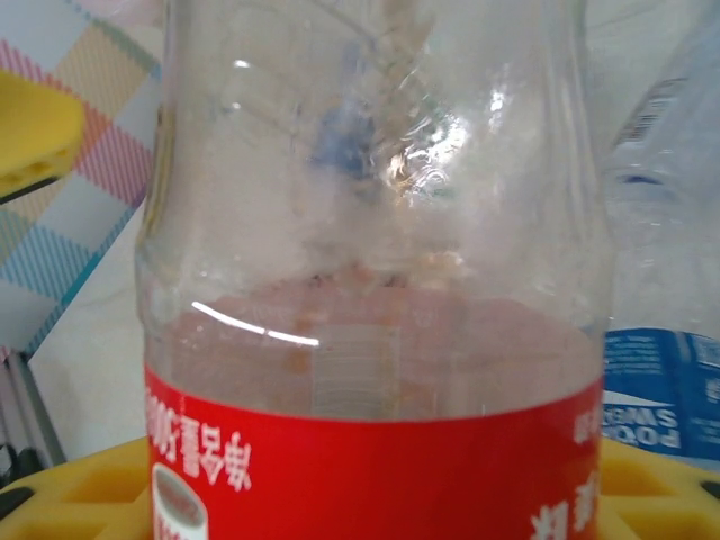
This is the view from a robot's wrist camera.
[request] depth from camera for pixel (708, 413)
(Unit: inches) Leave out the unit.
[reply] 6
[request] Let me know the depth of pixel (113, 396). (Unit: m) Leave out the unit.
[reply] 0.45
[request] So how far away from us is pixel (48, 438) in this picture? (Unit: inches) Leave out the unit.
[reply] 19
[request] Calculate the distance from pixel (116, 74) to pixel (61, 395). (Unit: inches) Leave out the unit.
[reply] 17
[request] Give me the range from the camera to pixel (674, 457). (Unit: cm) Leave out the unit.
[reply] 7
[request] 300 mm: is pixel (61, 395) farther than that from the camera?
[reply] Yes
